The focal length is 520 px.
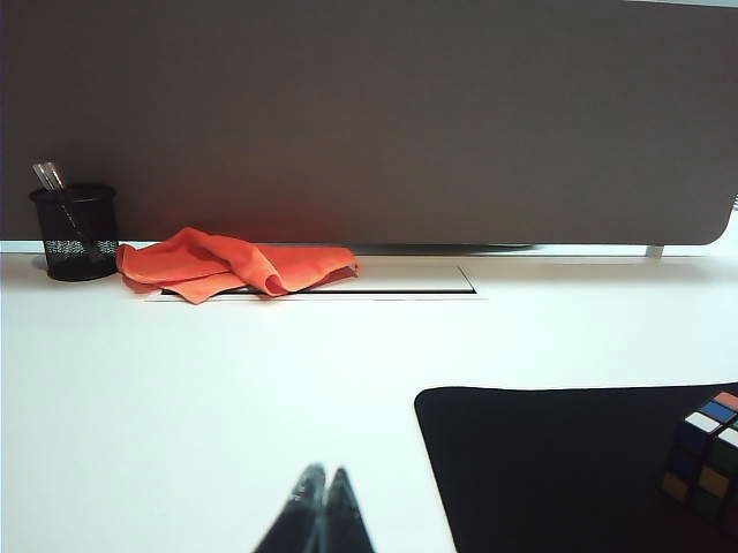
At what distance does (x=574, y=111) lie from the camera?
2.244 feet

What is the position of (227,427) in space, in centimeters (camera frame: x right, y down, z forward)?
(-11.2, 11.1, 38.9)

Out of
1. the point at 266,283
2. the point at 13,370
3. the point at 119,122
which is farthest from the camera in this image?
the point at 119,122

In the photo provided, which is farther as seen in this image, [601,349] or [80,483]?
[601,349]

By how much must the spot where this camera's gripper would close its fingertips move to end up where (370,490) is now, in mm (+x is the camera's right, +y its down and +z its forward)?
(4, 99, 244)

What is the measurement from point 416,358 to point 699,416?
23.3 centimetres

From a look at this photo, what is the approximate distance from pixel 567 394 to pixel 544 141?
1.253 ft

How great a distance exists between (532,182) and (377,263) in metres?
0.240

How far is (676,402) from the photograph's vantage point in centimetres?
44.1

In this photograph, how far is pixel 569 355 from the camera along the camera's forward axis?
0.513 metres

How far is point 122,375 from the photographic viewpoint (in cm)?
44.9

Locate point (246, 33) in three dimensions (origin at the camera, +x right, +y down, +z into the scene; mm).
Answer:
(-153, -282, 607)

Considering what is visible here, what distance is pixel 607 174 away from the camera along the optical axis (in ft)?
2.386

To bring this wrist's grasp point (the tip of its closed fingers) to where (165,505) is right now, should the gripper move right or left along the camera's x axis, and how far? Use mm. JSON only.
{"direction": "left", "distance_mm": 120}

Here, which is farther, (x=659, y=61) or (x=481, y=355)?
(x=659, y=61)

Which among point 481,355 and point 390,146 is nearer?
point 481,355

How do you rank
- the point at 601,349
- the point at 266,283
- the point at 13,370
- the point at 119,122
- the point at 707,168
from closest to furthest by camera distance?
the point at 13,370 → the point at 601,349 → the point at 266,283 → the point at 119,122 → the point at 707,168

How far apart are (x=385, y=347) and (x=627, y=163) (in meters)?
0.456

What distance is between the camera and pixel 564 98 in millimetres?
676

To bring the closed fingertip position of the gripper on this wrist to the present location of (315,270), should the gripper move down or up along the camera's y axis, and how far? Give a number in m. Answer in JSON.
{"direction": "up", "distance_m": 0.048}

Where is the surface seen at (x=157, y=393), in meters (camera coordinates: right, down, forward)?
(-0.179, 0.094, 0.426)

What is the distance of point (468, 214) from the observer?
0.734 m

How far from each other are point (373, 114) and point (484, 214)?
0.689 ft

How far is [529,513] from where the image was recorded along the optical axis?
1.060 ft

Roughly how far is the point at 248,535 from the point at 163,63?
53.4cm

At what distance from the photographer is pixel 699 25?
0.652 meters

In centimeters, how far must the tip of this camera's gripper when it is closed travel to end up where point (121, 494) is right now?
29.2
